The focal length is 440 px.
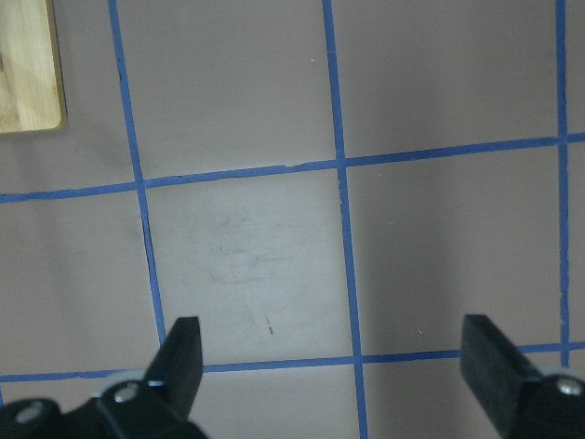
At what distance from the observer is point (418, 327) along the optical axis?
1.679 feet

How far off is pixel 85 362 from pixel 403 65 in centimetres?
52.8

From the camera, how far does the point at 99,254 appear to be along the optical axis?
1.757 feet

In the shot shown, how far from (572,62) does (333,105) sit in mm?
254

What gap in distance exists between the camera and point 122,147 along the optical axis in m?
0.511

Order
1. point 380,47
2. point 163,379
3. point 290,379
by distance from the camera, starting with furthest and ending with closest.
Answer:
1. point 290,379
2. point 380,47
3. point 163,379

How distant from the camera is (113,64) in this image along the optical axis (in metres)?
0.497

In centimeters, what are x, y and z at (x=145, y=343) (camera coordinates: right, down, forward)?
(-18.4, 15.6, 54.9)

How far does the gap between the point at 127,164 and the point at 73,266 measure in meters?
0.148

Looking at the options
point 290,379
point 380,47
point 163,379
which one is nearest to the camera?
point 163,379

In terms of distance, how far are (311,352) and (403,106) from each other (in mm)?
308

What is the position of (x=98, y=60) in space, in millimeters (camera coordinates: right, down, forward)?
(-221, -181, 498)

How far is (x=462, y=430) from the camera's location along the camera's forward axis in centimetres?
52.7

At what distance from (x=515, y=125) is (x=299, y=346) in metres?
0.352

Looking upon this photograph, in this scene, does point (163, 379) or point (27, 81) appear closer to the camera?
point (163, 379)

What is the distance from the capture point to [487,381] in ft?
0.403

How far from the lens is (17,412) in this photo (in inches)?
3.63

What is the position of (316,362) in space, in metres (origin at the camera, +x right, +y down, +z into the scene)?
(0.030, 0.174, 0.531)

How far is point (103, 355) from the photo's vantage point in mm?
557

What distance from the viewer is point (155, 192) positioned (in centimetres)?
51.7

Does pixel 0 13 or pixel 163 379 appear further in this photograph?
pixel 0 13

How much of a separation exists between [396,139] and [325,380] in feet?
0.986

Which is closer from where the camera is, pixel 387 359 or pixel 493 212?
pixel 493 212
